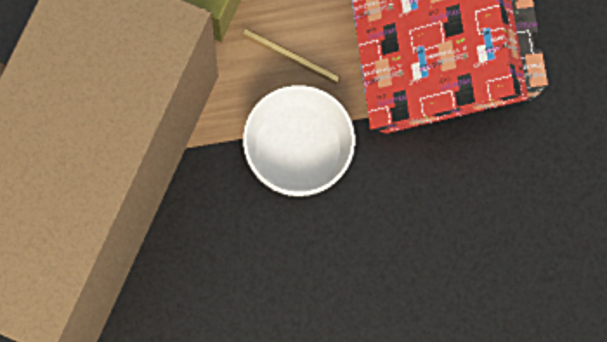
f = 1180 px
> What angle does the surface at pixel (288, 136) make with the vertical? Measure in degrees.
90
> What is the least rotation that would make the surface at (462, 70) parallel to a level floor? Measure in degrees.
34
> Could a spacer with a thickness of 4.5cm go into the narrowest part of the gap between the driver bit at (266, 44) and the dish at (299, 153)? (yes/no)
no
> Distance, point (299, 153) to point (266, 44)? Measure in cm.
8.8
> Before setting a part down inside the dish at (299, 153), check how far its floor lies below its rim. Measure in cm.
2.8
